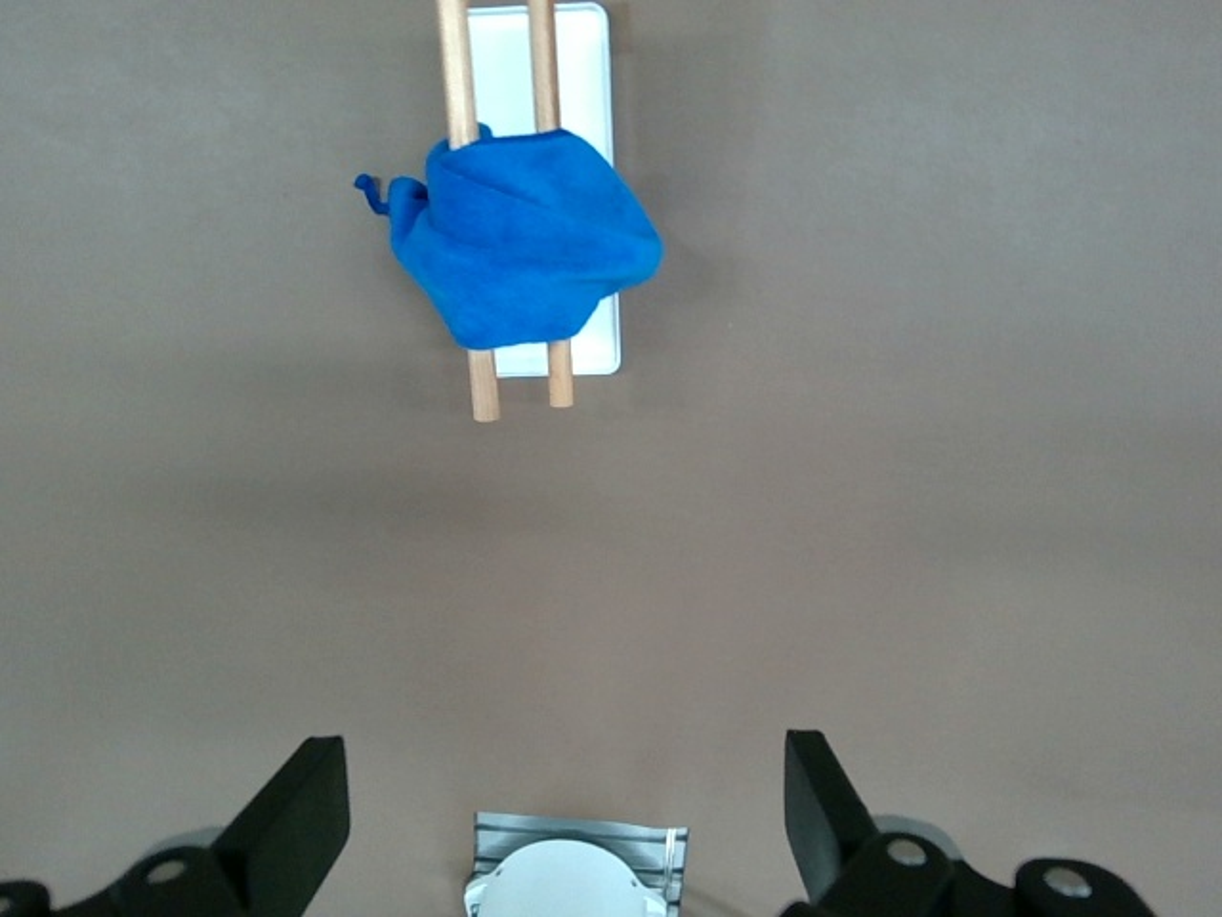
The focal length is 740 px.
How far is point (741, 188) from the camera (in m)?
0.501
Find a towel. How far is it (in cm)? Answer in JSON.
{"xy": [524, 230], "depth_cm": 38.8}
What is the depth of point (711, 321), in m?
0.529
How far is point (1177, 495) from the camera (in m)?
0.553
